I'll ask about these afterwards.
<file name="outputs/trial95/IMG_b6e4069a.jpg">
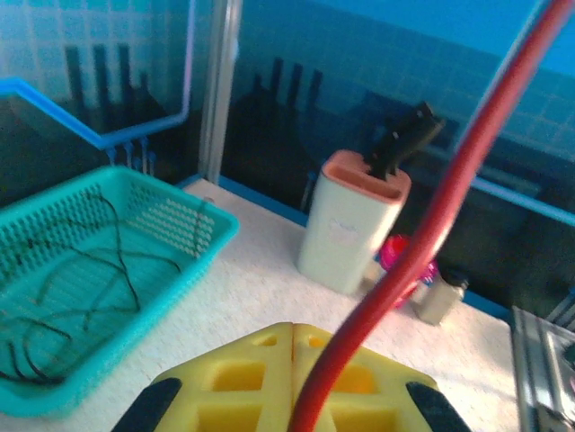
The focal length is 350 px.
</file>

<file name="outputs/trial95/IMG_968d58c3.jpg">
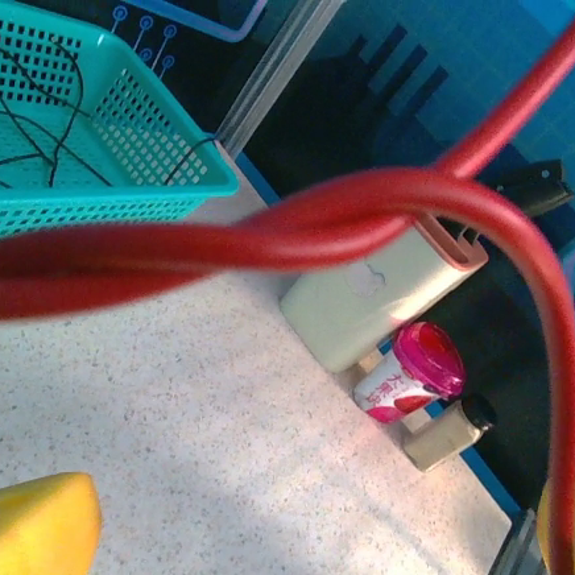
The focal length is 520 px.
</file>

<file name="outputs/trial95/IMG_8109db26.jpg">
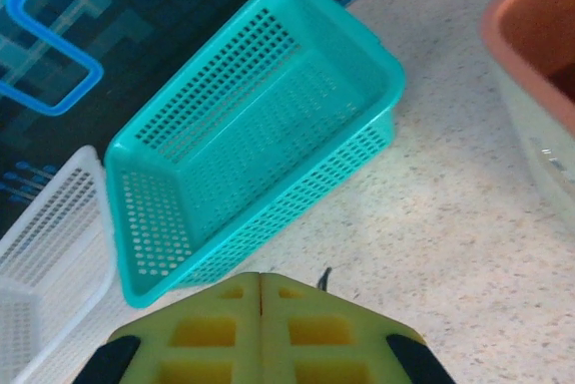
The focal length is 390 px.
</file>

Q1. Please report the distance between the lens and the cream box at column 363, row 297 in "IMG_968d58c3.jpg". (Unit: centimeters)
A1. 56.2

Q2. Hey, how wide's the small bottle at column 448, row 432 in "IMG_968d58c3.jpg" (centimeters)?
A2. 4.6

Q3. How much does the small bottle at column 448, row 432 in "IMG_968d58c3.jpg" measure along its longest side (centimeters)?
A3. 11.4

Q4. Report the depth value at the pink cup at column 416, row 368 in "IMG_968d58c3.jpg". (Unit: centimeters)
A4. 54.5

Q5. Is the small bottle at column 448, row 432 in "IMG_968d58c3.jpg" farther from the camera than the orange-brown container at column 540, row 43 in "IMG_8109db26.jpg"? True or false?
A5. true

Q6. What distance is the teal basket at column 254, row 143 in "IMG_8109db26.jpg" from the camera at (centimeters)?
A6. 52.7

